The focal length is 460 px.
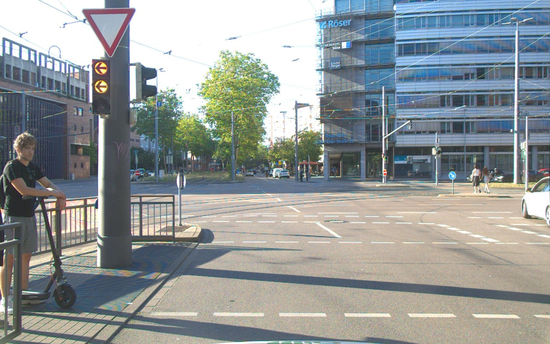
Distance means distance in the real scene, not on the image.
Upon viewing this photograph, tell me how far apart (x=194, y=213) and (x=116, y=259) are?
10.1 meters

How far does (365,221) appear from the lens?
1415 cm

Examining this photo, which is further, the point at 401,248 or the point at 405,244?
the point at 405,244

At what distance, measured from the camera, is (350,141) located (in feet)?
204

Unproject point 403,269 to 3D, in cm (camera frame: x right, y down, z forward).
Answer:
(197, 151, 737)

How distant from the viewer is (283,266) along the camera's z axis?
24.8 ft

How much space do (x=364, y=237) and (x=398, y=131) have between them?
5189 centimetres

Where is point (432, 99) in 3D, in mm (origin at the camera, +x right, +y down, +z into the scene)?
(19767, -8618, 59846)

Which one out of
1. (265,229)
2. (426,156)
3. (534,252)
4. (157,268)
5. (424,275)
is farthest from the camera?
(426,156)

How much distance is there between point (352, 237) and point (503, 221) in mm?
6302

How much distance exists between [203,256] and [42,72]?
79282mm

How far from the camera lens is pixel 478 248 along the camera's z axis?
9322 mm

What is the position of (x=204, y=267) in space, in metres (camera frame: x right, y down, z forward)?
(-1.21, 1.50, 7.44)

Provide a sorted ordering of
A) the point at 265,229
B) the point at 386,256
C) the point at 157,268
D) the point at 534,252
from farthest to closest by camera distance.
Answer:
the point at 265,229, the point at 534,252, the point at 386,256, the point at 157,268

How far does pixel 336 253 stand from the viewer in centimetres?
867

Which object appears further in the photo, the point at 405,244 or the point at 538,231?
the point at 538,231

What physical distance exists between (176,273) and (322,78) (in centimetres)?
5914

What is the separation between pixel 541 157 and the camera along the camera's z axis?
60150mm

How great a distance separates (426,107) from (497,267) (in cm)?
5544

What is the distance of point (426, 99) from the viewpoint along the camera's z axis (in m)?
59.9

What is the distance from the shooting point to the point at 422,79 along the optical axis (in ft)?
198

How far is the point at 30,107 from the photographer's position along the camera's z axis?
6830 cm

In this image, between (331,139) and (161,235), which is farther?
(331,139)
